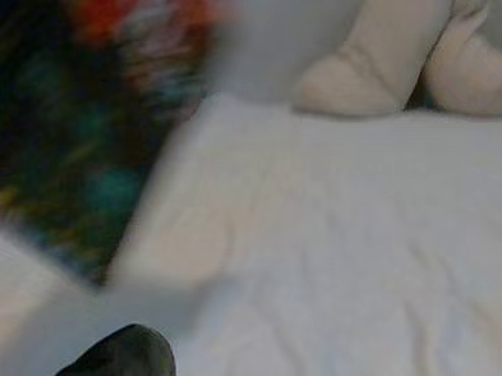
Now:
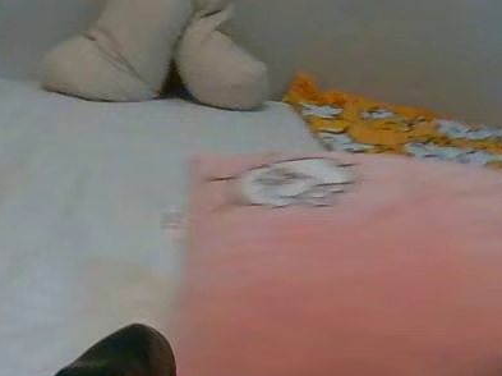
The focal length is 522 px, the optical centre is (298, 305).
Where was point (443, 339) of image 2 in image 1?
out of view
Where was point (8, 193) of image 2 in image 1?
[340, 229]
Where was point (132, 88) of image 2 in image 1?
[382, 103]
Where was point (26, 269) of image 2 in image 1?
[418, 322]
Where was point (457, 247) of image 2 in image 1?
out of view
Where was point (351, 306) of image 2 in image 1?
out of view
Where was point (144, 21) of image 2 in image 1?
[400, 32]
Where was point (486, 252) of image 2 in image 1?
out of view
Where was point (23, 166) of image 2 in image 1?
[332, 197]
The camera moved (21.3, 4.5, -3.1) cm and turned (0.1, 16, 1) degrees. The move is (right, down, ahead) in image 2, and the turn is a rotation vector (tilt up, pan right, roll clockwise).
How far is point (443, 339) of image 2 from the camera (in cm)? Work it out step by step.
In image 1: out of view, so can't triangulate
Depth by eye ≈ 26.7 cm
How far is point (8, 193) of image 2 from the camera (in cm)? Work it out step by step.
In image 1: (340, 229)
Lens distortion: small
Corrected for the turn = (340, 229) rotated by (-0.1, -16, -1) degrees = (191, 229)
Shift in x = 191 - 8 = 183 px
Pixels from centre = 191 - 298 = -107 px
Depth = (focal length * move right - pixels from centre * move ahead) / shift = (522 * 21.3 - (-107) * (-3.1)) / 183 = (11118.6 - 331.7) / 183 = 10786.9 / 183 = 58.9 cm
